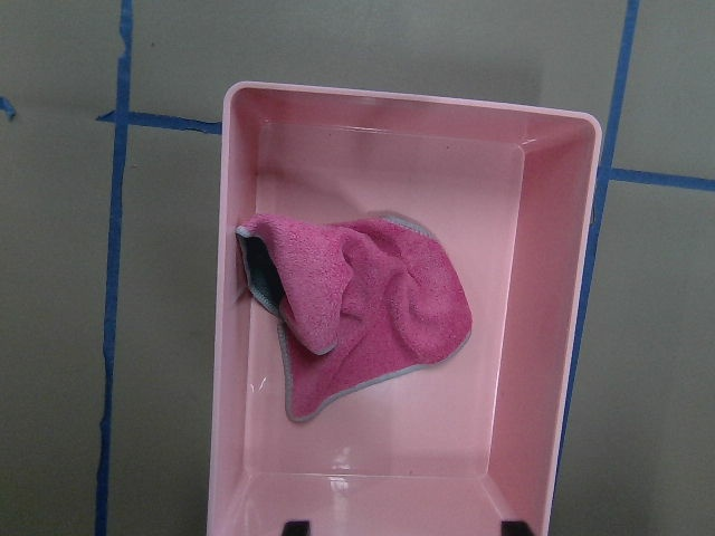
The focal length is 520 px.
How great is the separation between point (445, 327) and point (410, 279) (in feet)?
0.16

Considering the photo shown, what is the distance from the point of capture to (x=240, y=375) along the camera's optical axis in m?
0.42

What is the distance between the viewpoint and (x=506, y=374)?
45.3 cm

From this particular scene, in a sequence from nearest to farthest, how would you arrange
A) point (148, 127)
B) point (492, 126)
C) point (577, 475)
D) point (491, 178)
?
point (492, 126), point (148, 127), point (491, 178), point (577, 475)

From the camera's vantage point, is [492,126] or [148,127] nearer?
[492,126]

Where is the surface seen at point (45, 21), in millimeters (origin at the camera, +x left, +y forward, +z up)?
(241, 395, 188)

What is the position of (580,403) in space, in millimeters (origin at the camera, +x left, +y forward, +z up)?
(-205, 478, -127)

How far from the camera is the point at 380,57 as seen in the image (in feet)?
1.38

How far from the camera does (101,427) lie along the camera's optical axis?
44.2 centimetres

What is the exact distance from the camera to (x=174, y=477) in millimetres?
454

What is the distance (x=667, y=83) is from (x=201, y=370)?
1.541ft

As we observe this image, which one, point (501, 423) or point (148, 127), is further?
point (501, 423)

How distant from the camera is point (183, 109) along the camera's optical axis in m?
0.41

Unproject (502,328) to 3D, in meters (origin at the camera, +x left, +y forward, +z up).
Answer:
(-0.128, 0.460, -0.056)

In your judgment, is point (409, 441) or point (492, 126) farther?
point (409, 441)

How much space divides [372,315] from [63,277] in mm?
255

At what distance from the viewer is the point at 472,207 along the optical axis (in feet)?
1.45

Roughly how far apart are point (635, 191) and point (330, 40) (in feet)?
0.96

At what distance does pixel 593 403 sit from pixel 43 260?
496 mm

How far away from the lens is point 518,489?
0.42m

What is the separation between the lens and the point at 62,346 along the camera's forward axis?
43.0 cm

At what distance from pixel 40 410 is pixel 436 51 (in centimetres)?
44.7

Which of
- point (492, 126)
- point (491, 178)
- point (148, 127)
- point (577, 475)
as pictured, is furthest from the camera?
point (577, 475)
